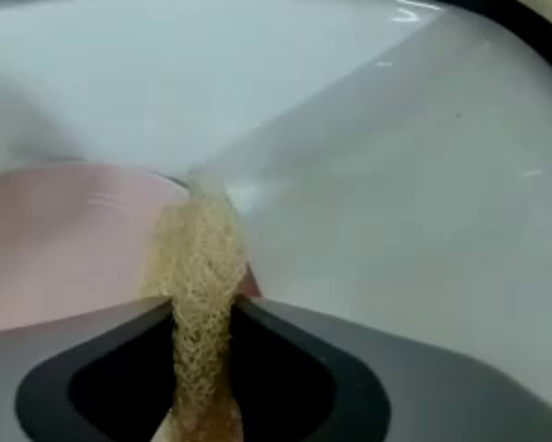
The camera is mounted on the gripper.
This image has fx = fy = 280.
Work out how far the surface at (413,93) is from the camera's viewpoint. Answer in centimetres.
12.2 centimetres
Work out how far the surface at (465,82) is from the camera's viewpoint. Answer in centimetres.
10.3 centimetres
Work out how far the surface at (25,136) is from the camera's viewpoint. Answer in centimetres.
14.8 centimetres
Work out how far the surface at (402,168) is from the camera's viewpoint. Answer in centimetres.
13.3 centimetres
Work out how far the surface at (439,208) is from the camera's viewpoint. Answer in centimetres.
12.3 centimetres
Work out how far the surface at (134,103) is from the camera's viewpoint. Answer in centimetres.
13.5 centimetres
